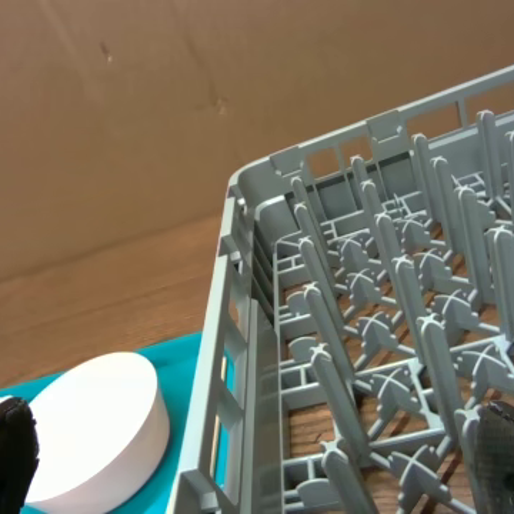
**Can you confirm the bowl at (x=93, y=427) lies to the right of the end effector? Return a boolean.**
false

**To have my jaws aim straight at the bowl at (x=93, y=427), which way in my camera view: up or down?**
down

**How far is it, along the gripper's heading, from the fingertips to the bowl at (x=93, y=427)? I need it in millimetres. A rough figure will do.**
approx. 157 millimetres

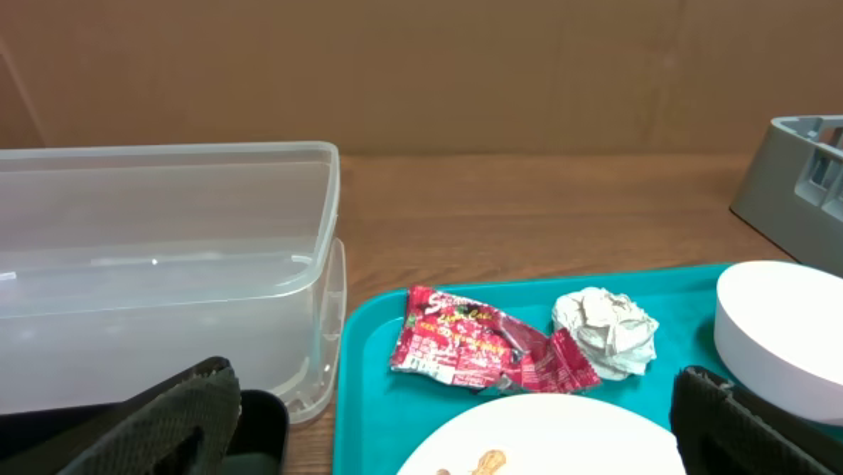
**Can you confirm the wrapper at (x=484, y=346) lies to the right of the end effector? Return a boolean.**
true

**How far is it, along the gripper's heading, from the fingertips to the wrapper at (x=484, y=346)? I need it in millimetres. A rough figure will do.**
approx. 166 millimetres

